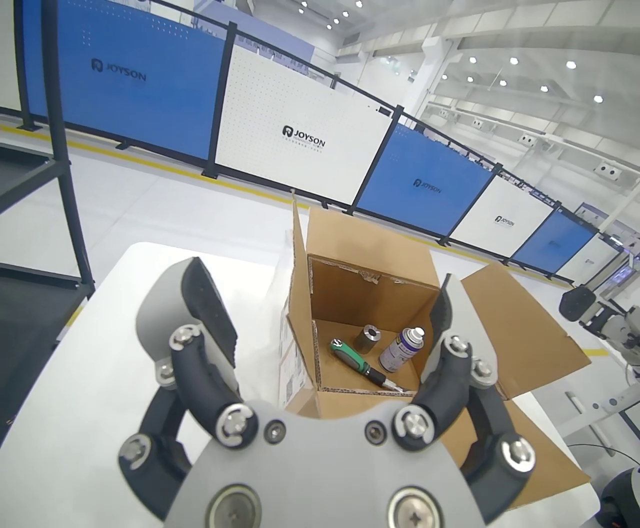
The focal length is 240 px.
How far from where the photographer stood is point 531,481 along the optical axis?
0.215m

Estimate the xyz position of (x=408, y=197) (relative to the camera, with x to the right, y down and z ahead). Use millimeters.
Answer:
(945, -776, 2777)

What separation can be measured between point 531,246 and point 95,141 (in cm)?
554.8

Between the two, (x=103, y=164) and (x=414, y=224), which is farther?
(x=414, y=224)

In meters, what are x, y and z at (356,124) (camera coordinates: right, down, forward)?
(0.272, -1.308, 2.217)

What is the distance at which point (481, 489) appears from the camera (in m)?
0.055

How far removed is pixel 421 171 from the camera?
8.527ft

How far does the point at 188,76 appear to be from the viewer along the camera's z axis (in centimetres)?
178.7

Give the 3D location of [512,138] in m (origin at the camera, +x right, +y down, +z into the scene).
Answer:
(4.247, -2.885, 5.218)

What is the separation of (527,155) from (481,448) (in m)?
7.125

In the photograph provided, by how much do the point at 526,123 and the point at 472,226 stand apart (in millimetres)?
4046

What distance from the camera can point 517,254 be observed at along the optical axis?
3655 millimetres

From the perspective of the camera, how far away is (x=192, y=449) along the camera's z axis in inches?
11.14

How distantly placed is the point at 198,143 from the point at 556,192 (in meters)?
6.557

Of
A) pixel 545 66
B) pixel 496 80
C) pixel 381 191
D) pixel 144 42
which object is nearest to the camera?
pixel 144 42

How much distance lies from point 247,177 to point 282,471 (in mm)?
2617

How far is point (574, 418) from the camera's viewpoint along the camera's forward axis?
1.130 meters

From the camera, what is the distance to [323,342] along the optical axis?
0.481 m

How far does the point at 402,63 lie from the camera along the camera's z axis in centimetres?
590.9

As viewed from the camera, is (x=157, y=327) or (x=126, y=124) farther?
(x=126, y=124)

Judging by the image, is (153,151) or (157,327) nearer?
(157,327)

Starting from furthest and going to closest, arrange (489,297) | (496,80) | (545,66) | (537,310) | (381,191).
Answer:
(496,80), (545,66), (381,191), (489,297), (537,310)

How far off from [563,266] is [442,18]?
219.30 inches
